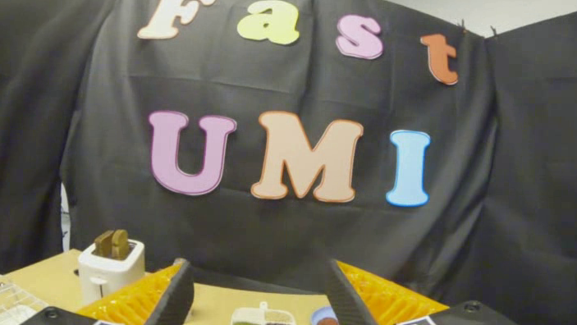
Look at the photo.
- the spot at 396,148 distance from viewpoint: 0.862 m
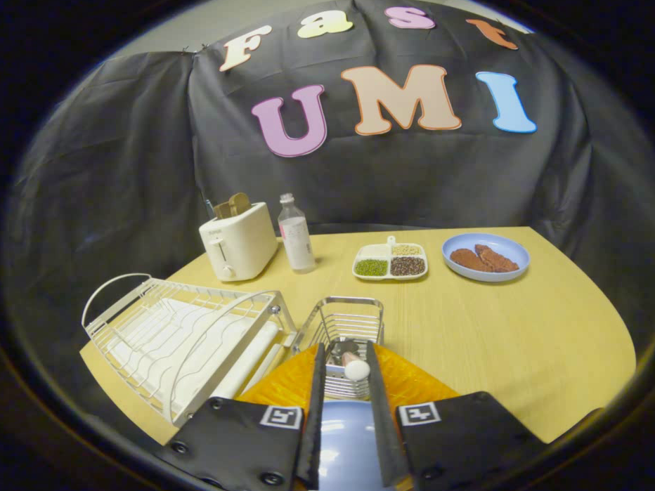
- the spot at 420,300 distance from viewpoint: 0.342 m
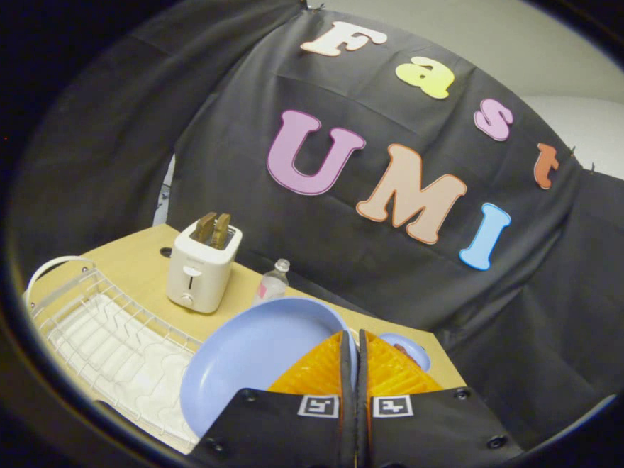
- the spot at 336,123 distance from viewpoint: 0.705 m
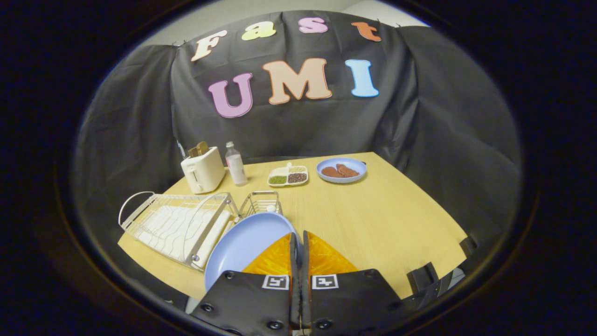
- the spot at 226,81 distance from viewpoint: 0.658 m
